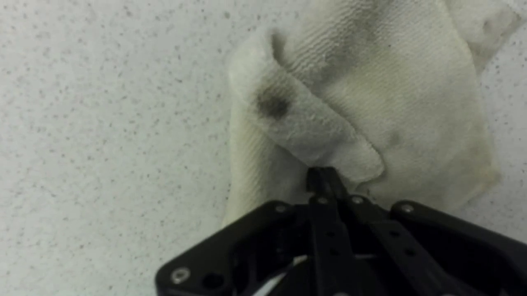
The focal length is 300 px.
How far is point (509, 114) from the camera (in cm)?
17.6
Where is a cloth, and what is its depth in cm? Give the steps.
Pixel: (354, 85)
Edge pixels: (231, 112), (483, 112)
Size in pixels = 483 - 231 = 252 px
Physical size ~ 14.1 cm
Depth = focal length * physical size / size in pixels = 300 * 14.1 / 252 = 16.8 cm
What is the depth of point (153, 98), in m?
0.165
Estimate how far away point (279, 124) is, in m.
0.148
